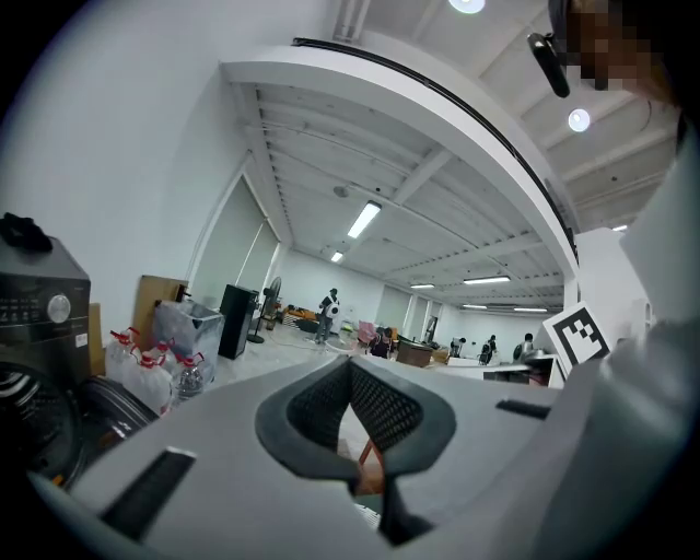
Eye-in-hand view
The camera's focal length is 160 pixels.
Q1. how far away is pixel (x=291, y=268) from the camera in this shot
Report lengths in metres. Just the number.
A1. 5.39

Q2. Can you tell how far pixel (x=334, y=196) is from the camera? Report lengths in metres. Just the number.
A2. 2.52

Q3. does the camera sit more than 2 m from pixel (x=288, y=363)
A3. yes

Q4. Please tell me whether pixel (x=211, y=357) or pixel (x=349, y=306) is farther from the camera.
A4. pixel (x=349, y=306)

